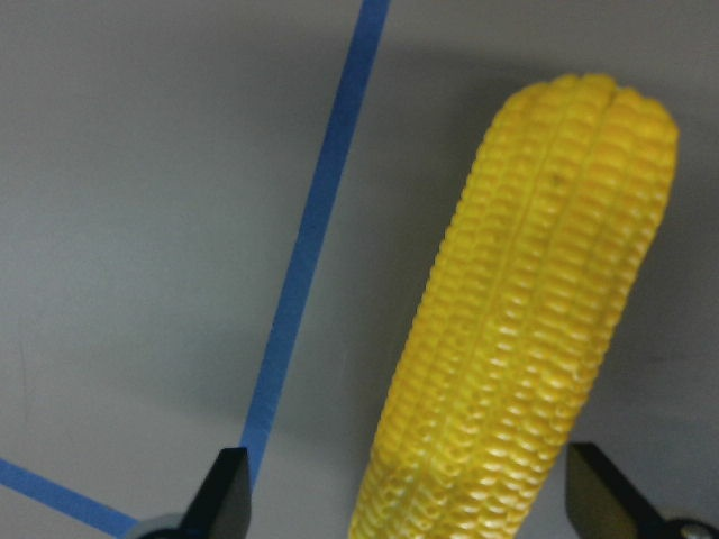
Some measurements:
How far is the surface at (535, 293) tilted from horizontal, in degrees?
6
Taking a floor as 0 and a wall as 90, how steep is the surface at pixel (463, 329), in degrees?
31
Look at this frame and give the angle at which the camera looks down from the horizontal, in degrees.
78
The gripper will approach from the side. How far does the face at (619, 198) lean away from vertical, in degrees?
70
